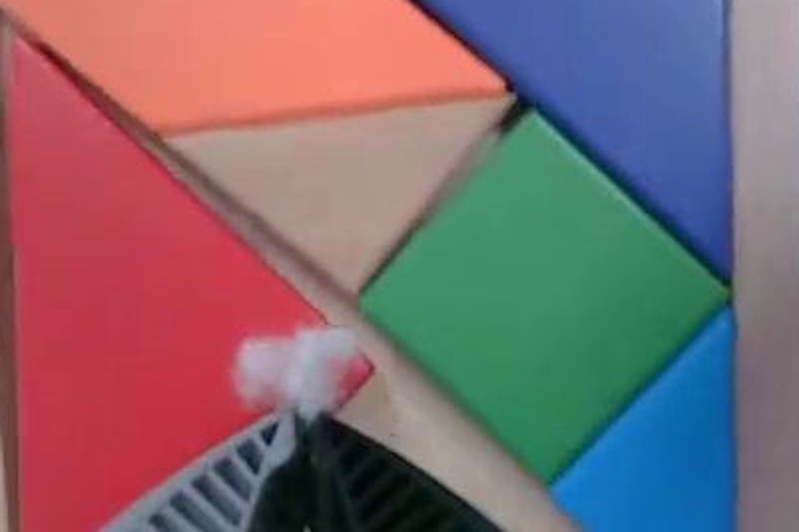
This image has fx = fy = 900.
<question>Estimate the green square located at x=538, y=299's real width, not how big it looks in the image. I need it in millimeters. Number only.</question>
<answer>36</answer>
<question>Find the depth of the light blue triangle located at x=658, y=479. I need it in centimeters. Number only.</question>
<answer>12.1</answer>
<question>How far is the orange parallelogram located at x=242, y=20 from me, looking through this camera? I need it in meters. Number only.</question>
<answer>0.121</answer>
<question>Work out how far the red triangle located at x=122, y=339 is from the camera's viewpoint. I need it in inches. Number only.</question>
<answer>5.0</answer>
